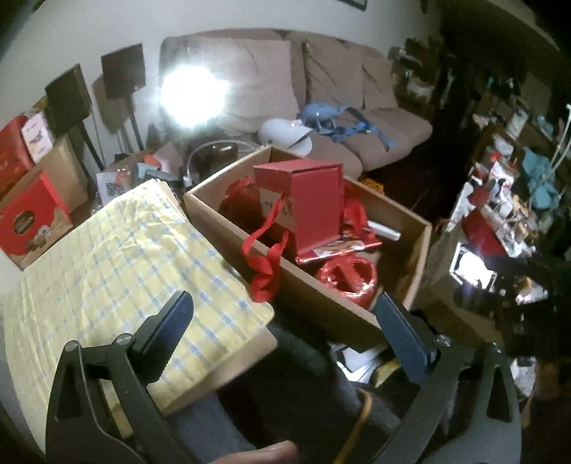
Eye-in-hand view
1. Which of the surface at x=445, y=284 and the surface at x=263, y=262 is at the front, depth-wise?
The surface at x=263, y=262
2. Tell me how far it is between the surface at x=436, y=317 and the surface at x=400, y=155. Give it in millimetres.
Roughly 944 millimetres
3. Next, the distance between the surface at x=263, y=262 and the surface at x=266, y=282. Give it in millimetres.
Roughly 28 millimetres
4. Given the surface at x=153, y=218 and the surface at x=436, y=317, return the one farther from the camera.
The surface at x=436, y=317
